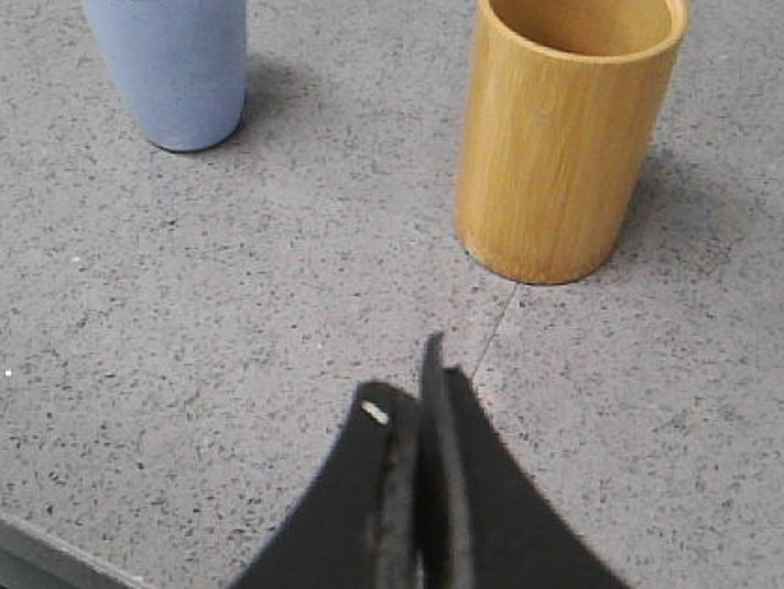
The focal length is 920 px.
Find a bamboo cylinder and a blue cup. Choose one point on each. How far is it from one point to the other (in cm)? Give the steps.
Bamboo cylinder: pixel (580, 29), depth ≈ 40.9 cm
Blue cup: pixel (171, 44), depth ≈ 42.0 cm
Gap in the image plane ≈ 18.3 cm
Depth gap = 42.0 - 40.9 = 1.1 cm
Distance = sqrt(gap in the image plane^2 + depth gap^2) = sqrt(18.3^2 + 1.1^2) = 18.3 cm
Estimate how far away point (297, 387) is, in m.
0.39
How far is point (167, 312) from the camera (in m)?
0.41
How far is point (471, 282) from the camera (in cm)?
42.8
